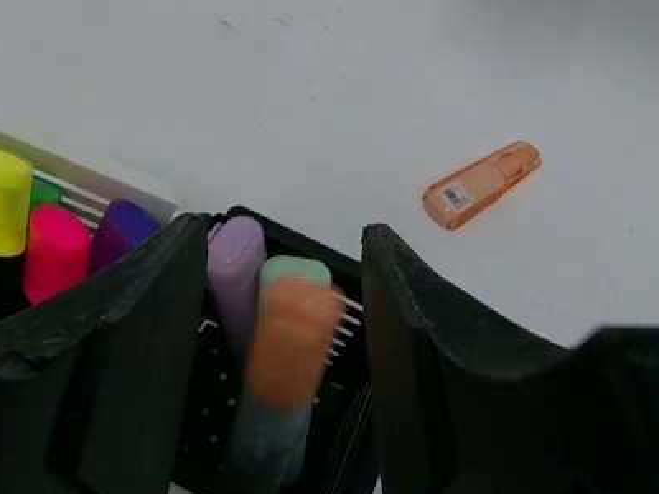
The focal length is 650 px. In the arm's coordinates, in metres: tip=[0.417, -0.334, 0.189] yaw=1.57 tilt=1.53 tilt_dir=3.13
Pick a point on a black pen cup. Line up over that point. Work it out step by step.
Black pen cup: at (331, 488)
Where the gripper would land: (262, 314)
Offset right in the picture ≈ 0.027 m
Offset up in the picture ≈ -0.036 m
Picture right, in the arm's axes = (cos(yaw), sin(yaw)) = (cos(1.57), sin(1.57)) = (0.001, 1.000)
Picture up, in the arm's axes = (-sin(yaw), cos(yaw)) = (-1.000, 0.001)
Move = offset right * picture right + offset up * picture up = 0.027 * (0.001, 1.000) + (-0.036) * (-1.000, 0.001) = (0.036, 0.027) m
Target = tip + move = (0.417, -0.334) + (0.036, 0.027) = (0.453, -0.307) m
Distance to move = sqrt(0.036^2 + 0.027^2) = 0.045 m
Lined up before moving (within 0.02 m)? 0.045 >= 0.02, so no
